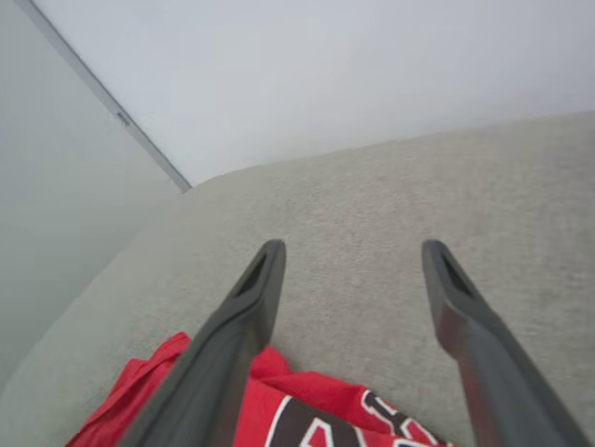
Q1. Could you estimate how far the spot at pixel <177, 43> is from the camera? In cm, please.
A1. about 75.6cm

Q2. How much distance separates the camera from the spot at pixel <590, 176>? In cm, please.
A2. about 22.3cm

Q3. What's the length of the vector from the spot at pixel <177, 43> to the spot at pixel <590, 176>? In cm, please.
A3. about 77.9cm

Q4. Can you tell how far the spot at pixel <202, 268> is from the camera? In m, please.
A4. about 0.419m

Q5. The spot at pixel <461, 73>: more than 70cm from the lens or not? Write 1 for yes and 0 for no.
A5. 0

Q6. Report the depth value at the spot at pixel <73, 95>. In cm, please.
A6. about 100.4cm

